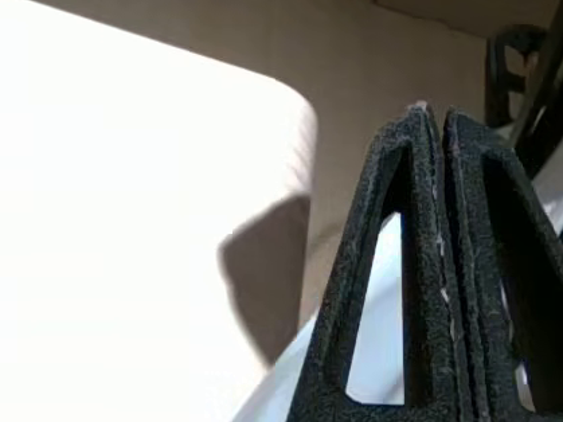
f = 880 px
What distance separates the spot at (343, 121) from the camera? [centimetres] 158.1 cm
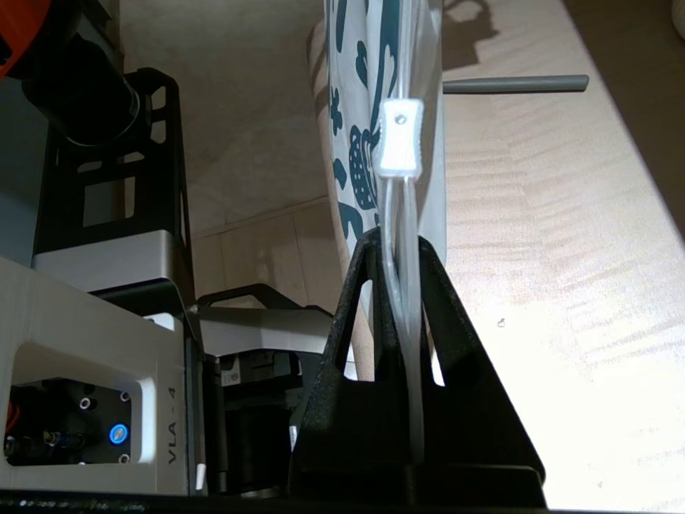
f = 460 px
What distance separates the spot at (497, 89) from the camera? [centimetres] 33.6 cm
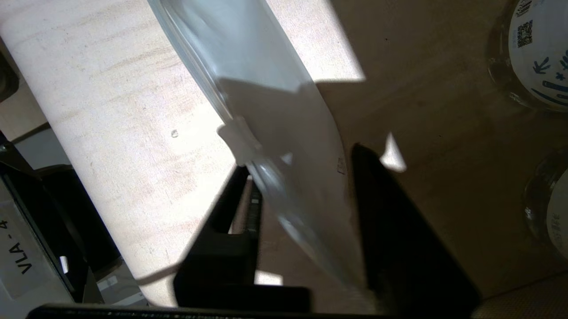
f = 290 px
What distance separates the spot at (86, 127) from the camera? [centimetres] 18.4 cm
